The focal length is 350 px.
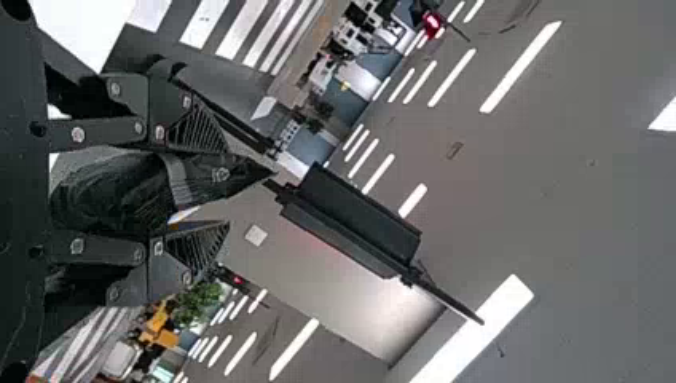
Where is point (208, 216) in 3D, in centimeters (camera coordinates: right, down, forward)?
(-90.8, 18.4, 239.3)

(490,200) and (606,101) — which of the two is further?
(490,200)

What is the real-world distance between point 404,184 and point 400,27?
311.30 inches

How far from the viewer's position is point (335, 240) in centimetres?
174.9

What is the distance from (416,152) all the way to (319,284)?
341.0cm

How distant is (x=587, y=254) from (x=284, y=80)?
18.084 ft

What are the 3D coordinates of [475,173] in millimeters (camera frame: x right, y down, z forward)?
(1369, -166, 3445)

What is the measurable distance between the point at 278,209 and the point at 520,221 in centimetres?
174.1

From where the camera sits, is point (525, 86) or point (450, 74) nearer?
point (525, 86)

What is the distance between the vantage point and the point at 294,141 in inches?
522.65

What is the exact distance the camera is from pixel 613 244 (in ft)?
5.819

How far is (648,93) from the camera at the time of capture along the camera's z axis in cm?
215.8

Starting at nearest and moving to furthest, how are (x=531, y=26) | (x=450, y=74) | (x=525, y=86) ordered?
(x=525, y=86) < (x=531, y=26) < (x=450, y=74)

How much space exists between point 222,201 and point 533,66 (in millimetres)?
3499

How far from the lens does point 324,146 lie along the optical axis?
1321.2 cm

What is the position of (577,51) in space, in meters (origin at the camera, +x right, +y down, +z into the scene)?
(2.186, -1.262, 3.127)

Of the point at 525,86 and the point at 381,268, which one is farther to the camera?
the point at 525,86

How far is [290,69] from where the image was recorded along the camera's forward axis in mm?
6232

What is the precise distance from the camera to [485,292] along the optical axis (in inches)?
93.18

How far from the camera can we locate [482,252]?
2.636 metres

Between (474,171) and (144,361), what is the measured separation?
368.21 inches

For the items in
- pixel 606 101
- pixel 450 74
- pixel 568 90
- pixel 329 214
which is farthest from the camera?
pixel 450 74

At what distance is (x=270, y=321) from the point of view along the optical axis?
20.062 ft
